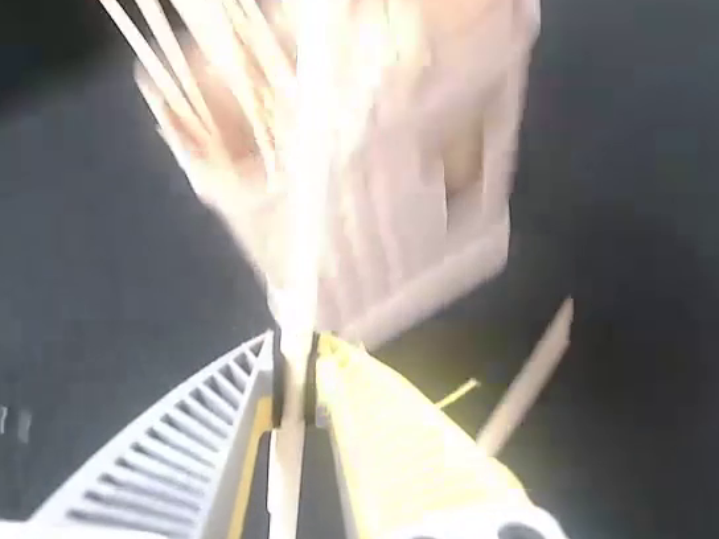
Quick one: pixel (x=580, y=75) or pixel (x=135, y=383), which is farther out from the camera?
Pixel (x=580, y=75) is the more distant one.
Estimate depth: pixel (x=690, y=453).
30.4 cm or so.
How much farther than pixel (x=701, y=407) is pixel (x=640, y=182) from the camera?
The gap is 7.7 cm.
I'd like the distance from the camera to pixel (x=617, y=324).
Somewhere near 34.5 cm.
